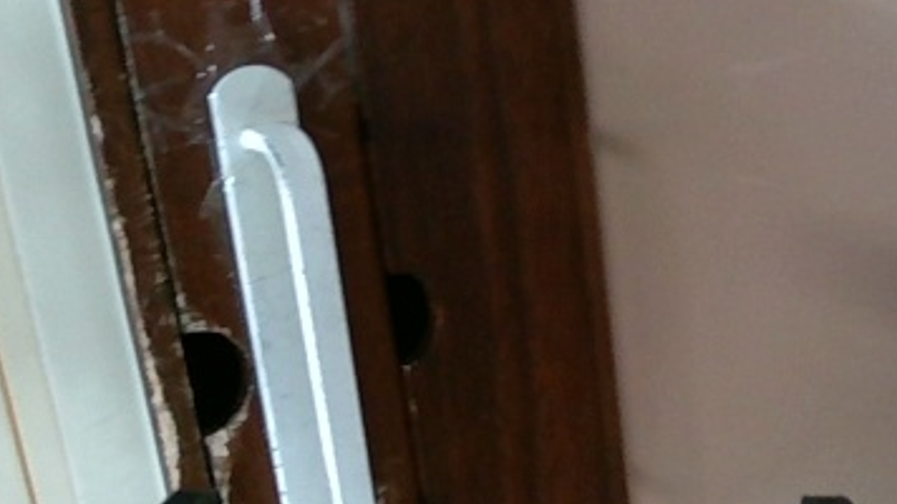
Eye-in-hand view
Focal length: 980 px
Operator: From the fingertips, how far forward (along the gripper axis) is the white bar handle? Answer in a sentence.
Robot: Projected onto the approach axis, the distance from the fingertips to the white bar handle comes to 18.6cm.
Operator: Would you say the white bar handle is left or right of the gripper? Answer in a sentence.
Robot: To bring the tool in line with the white bar handle, nudge it left.
